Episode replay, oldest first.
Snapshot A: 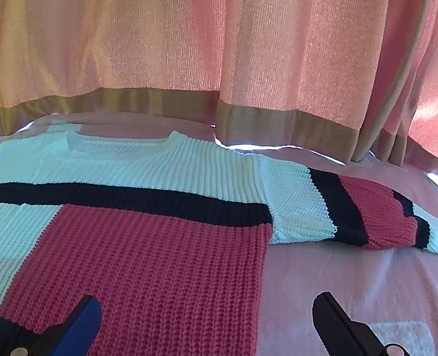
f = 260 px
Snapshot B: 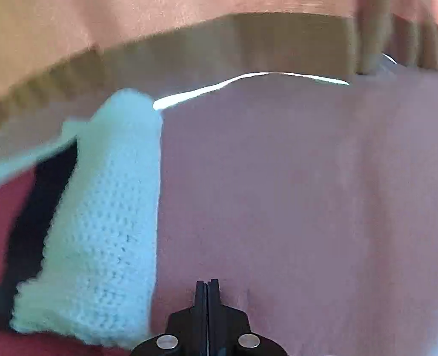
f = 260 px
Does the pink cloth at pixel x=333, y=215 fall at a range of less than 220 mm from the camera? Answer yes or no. yes
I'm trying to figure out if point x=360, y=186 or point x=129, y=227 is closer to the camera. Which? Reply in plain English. Of the two, point x=360, y=186 and point x=129, y=227, the one nearest the camera is point x=129, y=227.
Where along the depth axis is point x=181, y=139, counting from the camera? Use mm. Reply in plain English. The distance between the lens and point x=181, y=139 is 206 mm.
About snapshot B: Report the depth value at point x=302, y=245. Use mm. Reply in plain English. The distance from the camera to point x=302, y=245 comes out to 132 mm.
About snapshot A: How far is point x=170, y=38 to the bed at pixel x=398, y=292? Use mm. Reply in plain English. From point x=170, y=38 to the bed at pixel x=398, y=292 it is 512 mm.
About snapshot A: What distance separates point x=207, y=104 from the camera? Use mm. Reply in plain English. Looking through the camera, point x=207, y=104 is about 501 mm away.
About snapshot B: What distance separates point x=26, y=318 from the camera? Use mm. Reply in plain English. Point x=26, y=318 appears at a camera distance of 93 mm.
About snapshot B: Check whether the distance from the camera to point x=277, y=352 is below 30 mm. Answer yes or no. no
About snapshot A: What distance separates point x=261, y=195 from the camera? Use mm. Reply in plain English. From where the picture was taken, point x=261, y=195 is about 350 mm away.
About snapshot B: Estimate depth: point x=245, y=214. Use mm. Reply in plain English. The depth at point x=245, y=214 is 150 mm.
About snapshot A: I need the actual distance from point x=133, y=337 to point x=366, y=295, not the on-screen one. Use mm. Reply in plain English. The actual distance between point x=133, y=337 and point x=366, y=295 is close to 253 mm.
